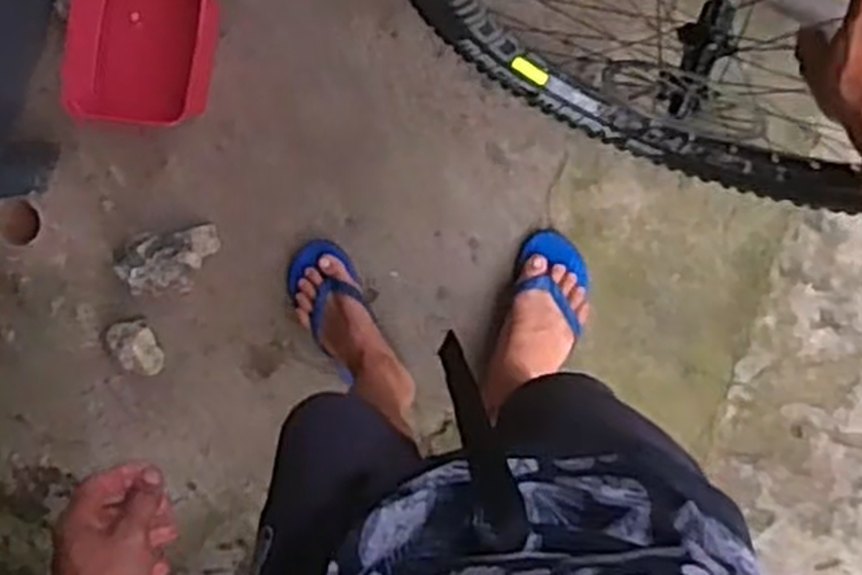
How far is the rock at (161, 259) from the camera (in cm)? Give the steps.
Edge pixels: (114, 273), (220, 246)
Real span ≈ 15.9 cm
Span in pixels = √((220 - 114)² + (273 - 246)²) = 109 px
Focal length ≈ 970 px
Depth = focal length · real span / span in pixels = 970 · 15.9 / 109 = 141.5 cm
